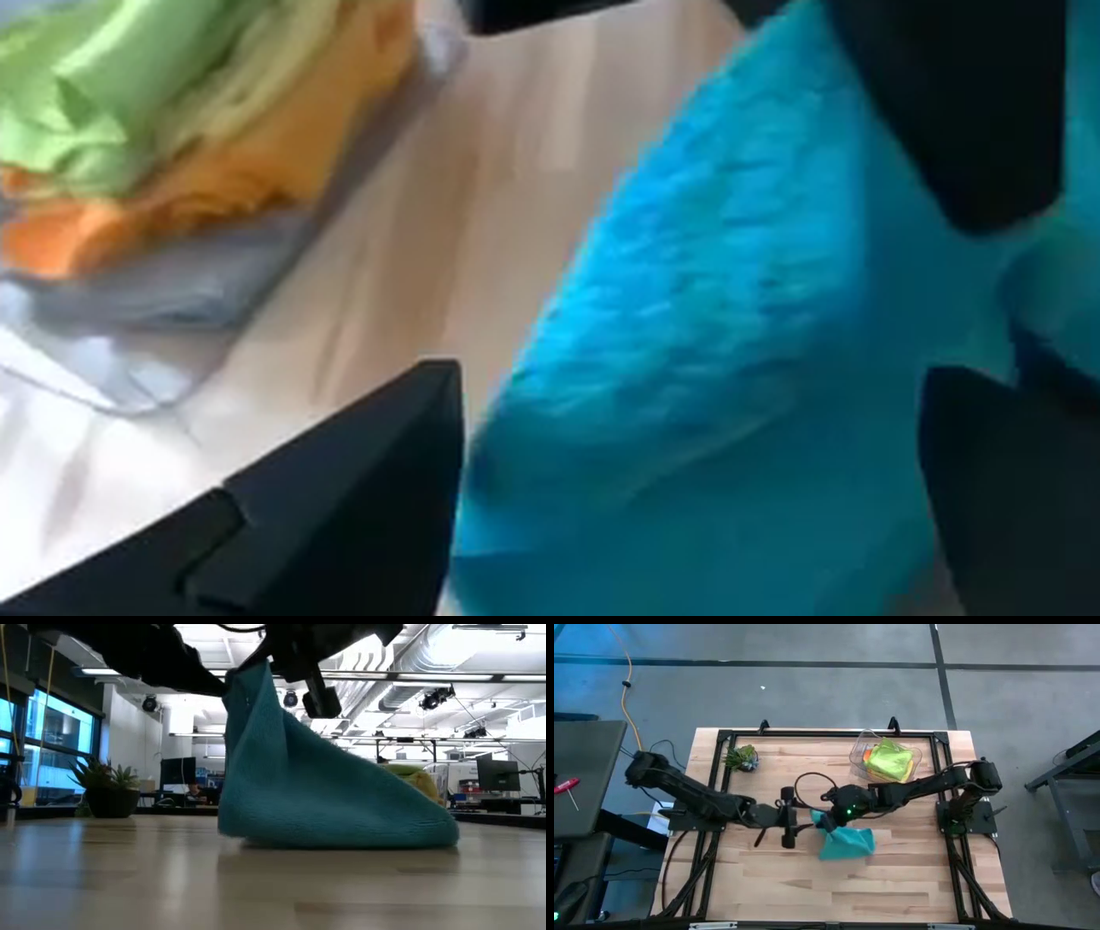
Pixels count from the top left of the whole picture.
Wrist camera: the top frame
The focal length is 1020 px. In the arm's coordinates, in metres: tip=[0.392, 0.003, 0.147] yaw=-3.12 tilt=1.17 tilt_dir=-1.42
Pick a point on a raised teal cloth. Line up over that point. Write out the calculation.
Raised teal cloth: pixel (743, 388)
Spot straight below the gripper: (713, 417)
Gap right in the image ≈ 0.006 m
Gap up in the image ≈ -0.008 m (measured parallel to the ground, though from here the point appears above the landing spot)
Image right, in the arm's axes = (cos(yaw), sin(yaw)) = (cos(-3.12), sin(-3.12)) = (-1.000, -0.022)
Image up, in the arm's axes = (-sin(yaw), cos(yaw)) = (0.022, -1.000)
Move = gap right · image right + gap up · image up = 0.006 · (-1.000, -0.022) + (-0.008) · (0.022, -1.000) = (-0.006, 0.008) m
Target = tip + move = (0.392, 0.003) + (-0.006, 0.008) = (0.386, 0.011) m
Distance to move = √((-0.006)² + 0.008²) = 0.010 m
Lined up before moving (within 0.02 m)? 0.010 < 0.02, so yes
